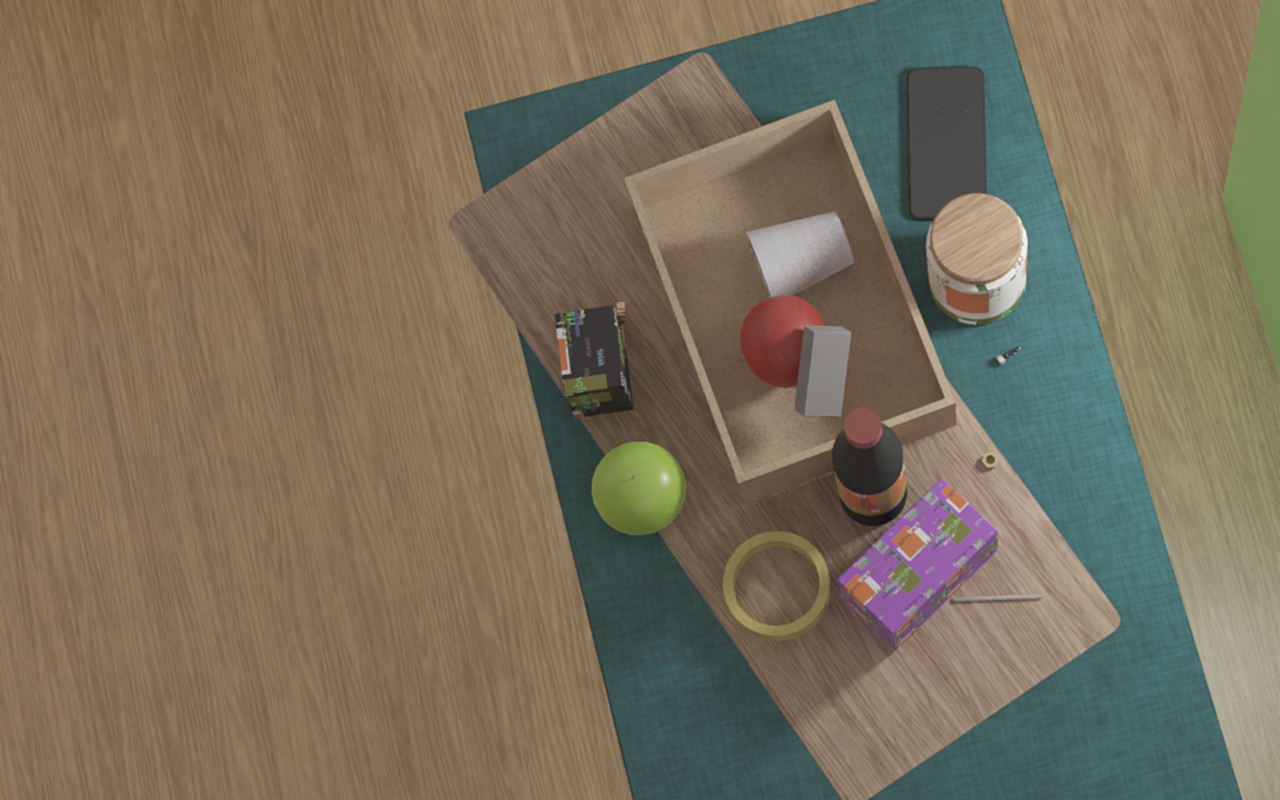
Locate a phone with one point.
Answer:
(945,137)

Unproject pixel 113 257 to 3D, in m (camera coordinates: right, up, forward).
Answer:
(-0.643, 0.174, 3.955)

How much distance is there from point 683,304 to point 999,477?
0.33m

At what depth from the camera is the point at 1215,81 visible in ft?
12.68

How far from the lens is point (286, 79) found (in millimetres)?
3994

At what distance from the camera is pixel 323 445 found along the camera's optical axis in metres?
3.86

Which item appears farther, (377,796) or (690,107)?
(377,796)

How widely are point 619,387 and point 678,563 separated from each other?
16.7 cm

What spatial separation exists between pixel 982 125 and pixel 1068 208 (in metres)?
0.93

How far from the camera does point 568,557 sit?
3793mm

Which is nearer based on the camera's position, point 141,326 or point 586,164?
point 586,164

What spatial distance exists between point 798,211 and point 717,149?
105mm

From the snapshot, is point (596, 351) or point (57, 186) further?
point (57, 186)

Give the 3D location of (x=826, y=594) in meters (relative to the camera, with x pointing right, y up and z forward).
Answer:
(0.162, -0.169, 2.818)

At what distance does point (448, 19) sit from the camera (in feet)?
13.10

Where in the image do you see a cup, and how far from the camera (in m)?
(800,253), 2.858 m

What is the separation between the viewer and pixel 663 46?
3.95 meters

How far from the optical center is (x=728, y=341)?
9.549 feet

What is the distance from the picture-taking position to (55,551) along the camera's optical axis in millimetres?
3863
